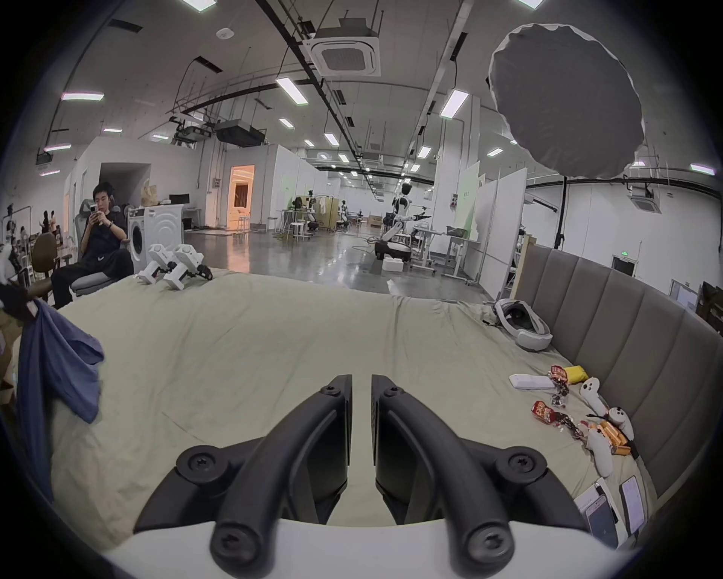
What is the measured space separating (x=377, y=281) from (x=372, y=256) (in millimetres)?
1594

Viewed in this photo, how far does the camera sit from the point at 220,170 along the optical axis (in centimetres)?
562.6

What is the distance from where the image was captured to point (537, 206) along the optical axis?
6379 mm

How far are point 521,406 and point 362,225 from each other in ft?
22.588

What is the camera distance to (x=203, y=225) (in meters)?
5.641

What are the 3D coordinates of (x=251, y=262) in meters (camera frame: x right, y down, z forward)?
(-1.780, -0.441, 3.180)

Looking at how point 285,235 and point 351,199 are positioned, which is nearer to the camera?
point 285,235

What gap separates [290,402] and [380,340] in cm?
30.6

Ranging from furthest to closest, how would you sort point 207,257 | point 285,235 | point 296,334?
point 285,235, point 207,257, point 296,334

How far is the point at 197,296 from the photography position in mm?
642

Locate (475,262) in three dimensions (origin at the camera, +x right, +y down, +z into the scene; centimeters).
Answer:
(198.0, -47.7, 336.9)

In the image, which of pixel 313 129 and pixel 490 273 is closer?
pixel 490 273

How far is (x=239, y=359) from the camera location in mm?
407

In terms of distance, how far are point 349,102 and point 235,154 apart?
4192 mm

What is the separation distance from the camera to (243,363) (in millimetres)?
398

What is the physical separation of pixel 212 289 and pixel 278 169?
686.2 cm

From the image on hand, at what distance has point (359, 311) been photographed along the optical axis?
0.733 meters

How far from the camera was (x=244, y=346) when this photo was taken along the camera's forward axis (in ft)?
1.477

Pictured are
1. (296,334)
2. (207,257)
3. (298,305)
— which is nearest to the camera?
(296,334)

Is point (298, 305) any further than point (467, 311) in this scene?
No

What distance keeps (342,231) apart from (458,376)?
21.967 ft

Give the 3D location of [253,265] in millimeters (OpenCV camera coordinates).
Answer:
(-1679, -383, 3077)

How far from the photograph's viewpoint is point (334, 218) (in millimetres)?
6727
